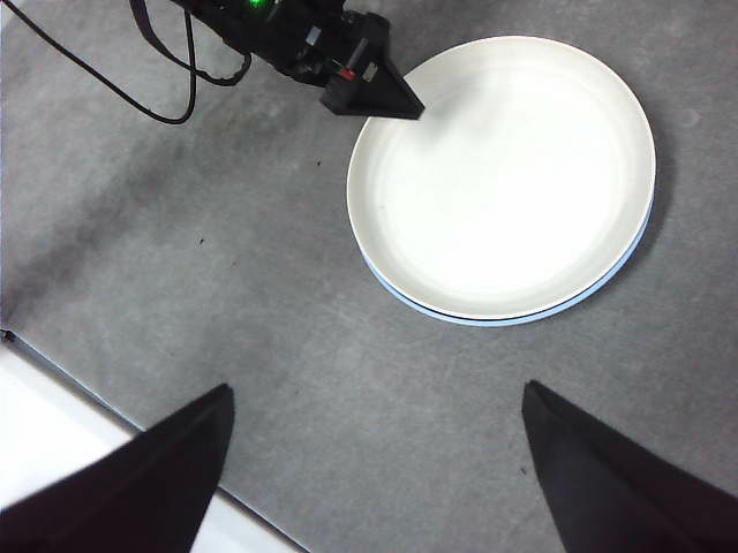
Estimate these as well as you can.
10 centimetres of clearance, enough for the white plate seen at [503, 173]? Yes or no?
No

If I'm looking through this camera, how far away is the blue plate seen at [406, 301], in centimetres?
35.7 centimetres

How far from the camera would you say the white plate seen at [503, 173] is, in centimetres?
37.9 centimetres

